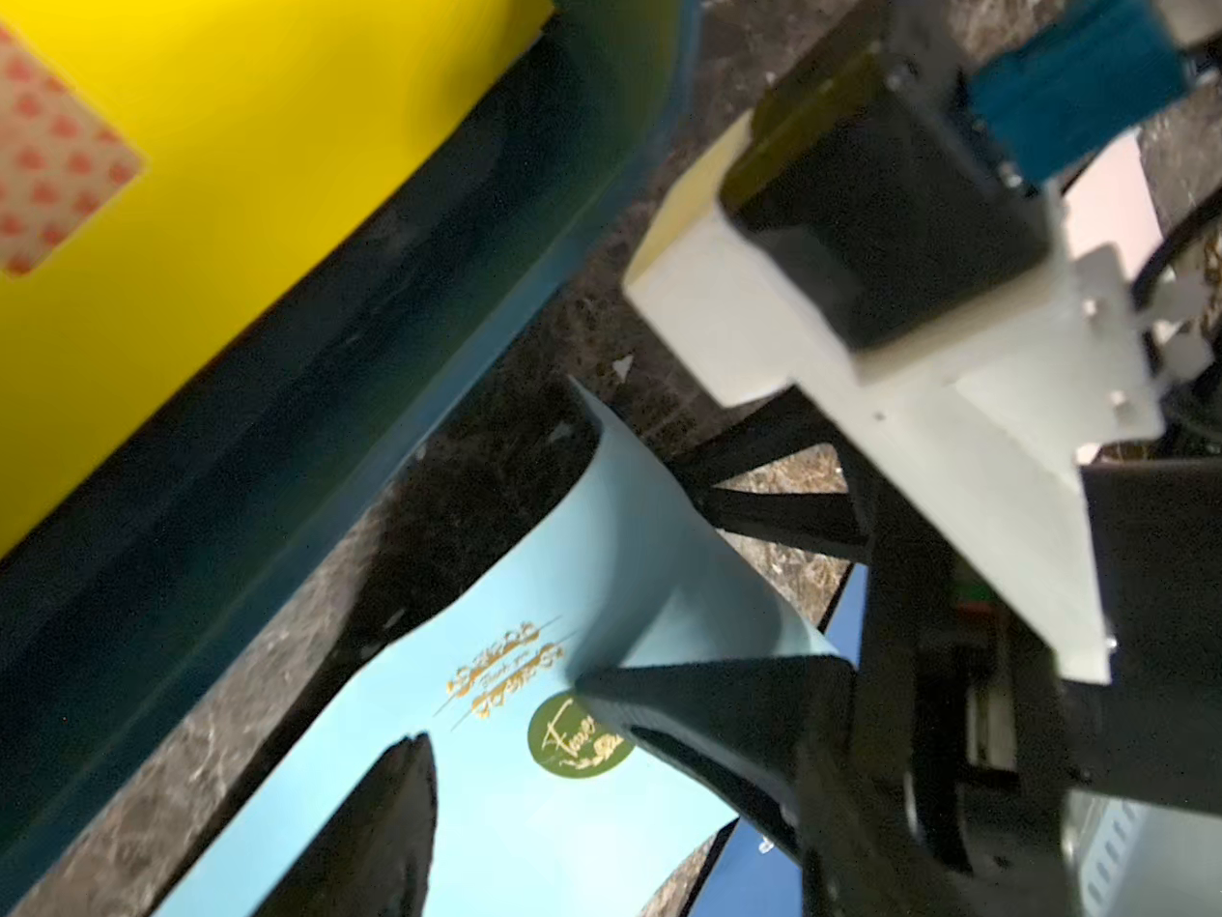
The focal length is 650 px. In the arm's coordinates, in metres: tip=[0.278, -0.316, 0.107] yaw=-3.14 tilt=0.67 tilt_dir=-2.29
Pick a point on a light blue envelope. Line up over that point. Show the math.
Light blue envelope: pixel (561, 832)
Going straight down, the gripper lands at: (461, 620)
Offset right in the picture: about 0.034 m
Offset up in the picture: about -0.067 m
Picture right, in the arm's axes = (cos(yaw), sin(yaw)) = (cos(-3.14), sin(-3.14)) = (-1.000, -0.002)
Picture up, in the arm's axes = (-sin(yaw), cos(yaw)) = (0.002, -1.000)
Move = offset right * picture right + offset up * picture up = 0.034 * (-1.000, -0.002) + (-0.067) * (0.002, -1.000) = (-0.034, 0.067) m
New position = tip + move = (0.278, -0.316) + (-0.034, 0.067) = (0.244, -0.249) m
Distance to move = sqrt((-0.034)^2 + 0.067^2) = 0.075 m
Already lined up (within 0.02 m)? 0.075 >= 0.02, so no
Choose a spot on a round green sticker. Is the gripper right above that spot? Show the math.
Round green sticker: pixel (574, 747)
Going straight down, the gripper lands at: (461, 620)
Offset right in the picture: about 0.035 m
Offset up in the picture: about -0.041 m
Picture right, in the arm's axes = (cos(yaw), sin(yaw)) = (cos(-3.14), sin(-3.14)) = (-1.000, -0.002)
Picture up, in the arm's axes = (-sin(yaw), cos(yaw)) = (0.002, -1.000)
Move = offset right * picture right + offset up * picture up = 0.035 * (-1.000, -0.002) + (-0.041) * (0.002, -1.000) = (-0.035, 0.041) m
New position = tip + move = (0.278, -0.316) + (-0.035, 0.041) = (0.243, -0.275) m
Distance to move = sqrt((-0.035)^2 + 0.041^2) = 0.054 m
Lined up (within 0.02 m)? 0.054 >= 0.02, so no
